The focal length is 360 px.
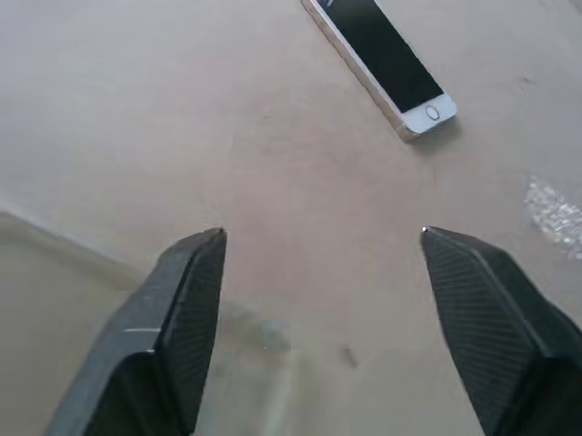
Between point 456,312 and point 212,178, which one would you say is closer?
point 456,312

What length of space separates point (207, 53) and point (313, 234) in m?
0.10

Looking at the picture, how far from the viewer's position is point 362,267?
0.16 meters

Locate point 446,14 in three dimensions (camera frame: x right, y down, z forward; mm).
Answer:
(113, -148, 258)

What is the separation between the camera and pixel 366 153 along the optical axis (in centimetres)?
19.0

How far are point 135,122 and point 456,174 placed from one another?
171mm

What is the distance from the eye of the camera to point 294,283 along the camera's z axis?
0.471 ft

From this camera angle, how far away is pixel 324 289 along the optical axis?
148mm

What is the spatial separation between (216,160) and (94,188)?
0.160 feet

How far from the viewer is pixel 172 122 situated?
15.3 cm

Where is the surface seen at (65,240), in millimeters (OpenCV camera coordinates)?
(-76, 7, 121)

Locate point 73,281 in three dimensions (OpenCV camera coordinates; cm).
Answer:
(-7.1, 2.0, 11.7)

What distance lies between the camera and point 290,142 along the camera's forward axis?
0.567 ft

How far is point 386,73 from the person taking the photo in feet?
0.68

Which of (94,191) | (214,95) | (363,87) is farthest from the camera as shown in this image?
(363,87)

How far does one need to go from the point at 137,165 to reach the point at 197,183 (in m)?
0.02

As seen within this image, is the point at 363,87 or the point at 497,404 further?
the point at 363,87

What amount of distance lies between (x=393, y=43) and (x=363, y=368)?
0.19 m

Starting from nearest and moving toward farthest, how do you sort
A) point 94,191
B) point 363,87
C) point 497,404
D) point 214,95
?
point 497,404 < point 94,191 < point 214,95 < point 363,87

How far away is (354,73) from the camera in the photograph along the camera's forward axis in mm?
209

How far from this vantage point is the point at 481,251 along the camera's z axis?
7.5 centimetres

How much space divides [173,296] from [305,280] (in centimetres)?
8.7
